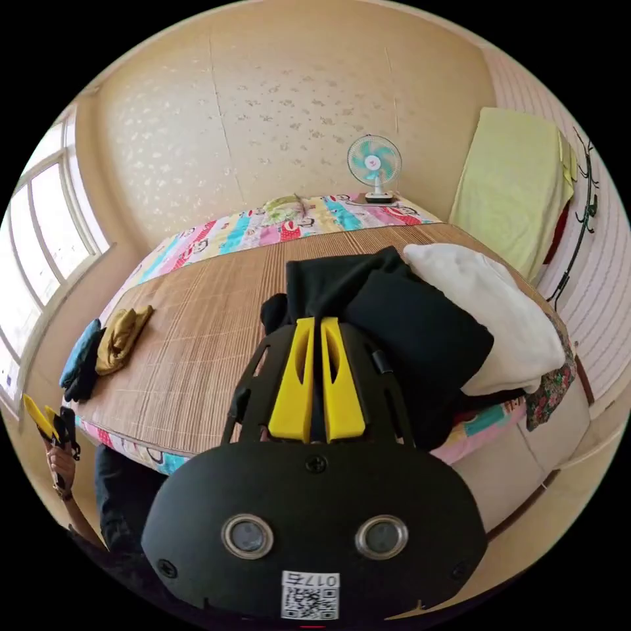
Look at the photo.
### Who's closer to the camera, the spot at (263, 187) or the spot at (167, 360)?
spot at (167, 360)

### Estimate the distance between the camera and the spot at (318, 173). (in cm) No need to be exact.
101

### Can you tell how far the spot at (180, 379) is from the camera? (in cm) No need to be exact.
34

